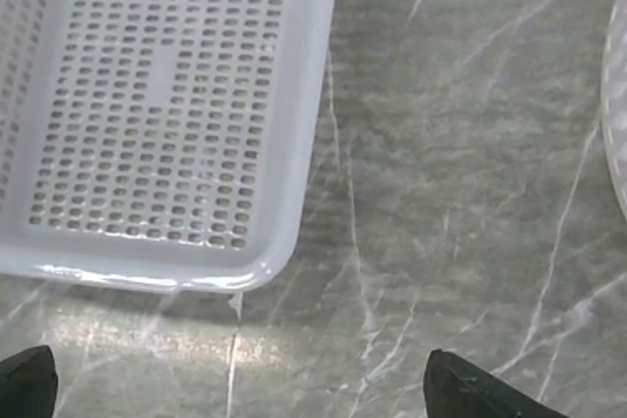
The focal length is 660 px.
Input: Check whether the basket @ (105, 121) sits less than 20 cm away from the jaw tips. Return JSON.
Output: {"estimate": false}
